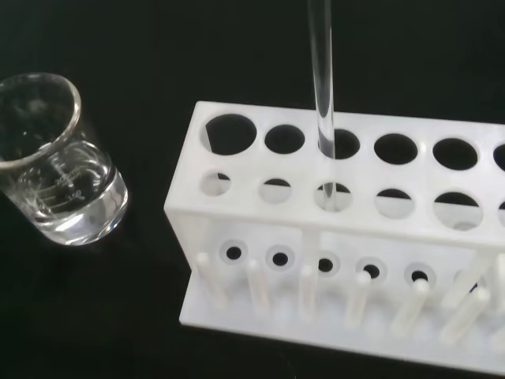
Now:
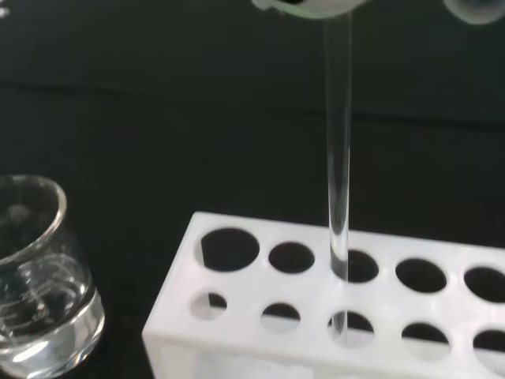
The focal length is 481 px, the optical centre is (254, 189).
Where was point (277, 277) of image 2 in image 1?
[272, 157]
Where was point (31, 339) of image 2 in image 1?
[69, 214]
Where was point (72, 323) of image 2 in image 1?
[100, 198]
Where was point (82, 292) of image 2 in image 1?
[106, 173]
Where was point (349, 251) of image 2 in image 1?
[336, 130]
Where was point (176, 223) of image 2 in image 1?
[179, 103]
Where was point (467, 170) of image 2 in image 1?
[458, 33]
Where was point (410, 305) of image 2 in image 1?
[384, 176]
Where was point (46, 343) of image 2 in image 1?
[82, 215]
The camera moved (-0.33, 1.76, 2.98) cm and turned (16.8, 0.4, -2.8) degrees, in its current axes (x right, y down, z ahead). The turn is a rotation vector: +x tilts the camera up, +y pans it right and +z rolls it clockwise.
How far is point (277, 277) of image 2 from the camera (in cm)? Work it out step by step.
Same point in image 1: (272, 157)
Lens distortion: small
Corrected for the turn = (272, 157) rotated by (-16.8, -0.4, 2.8) degrees = (267, 301)
Parallax in y = 301 - 277 = 24 px
Pixels from centre = 301 - 189 = 112 px
Depth = (focal length * move down - pixels from centre * move ahead) / parallax = (481 * 1.76 - 112 * 2.98) / 24 = (846.56 - 333.76) / 24 = 512.8 / 24 = 21.4 cm
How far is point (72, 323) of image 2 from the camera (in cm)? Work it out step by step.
Same point in image 1: (100, 198)
Lens distortion: small
Corrected for the turn = (100, 198) rotated by (-16.8, -0.4, 2.8) degrees = (85, 336)
Parallax in x = 85 - 72 = 13 px
Pixels from centre = 85 - 254 = -169 px
Depth = (focal length * move right - pixels from centre * move ahead) / parallax = (481 * (-0.33) - (-169) * 2.98) / 13 = (-158.73 - (-503.62)) / 13 = 344.89 / 13 = 26.5 cm
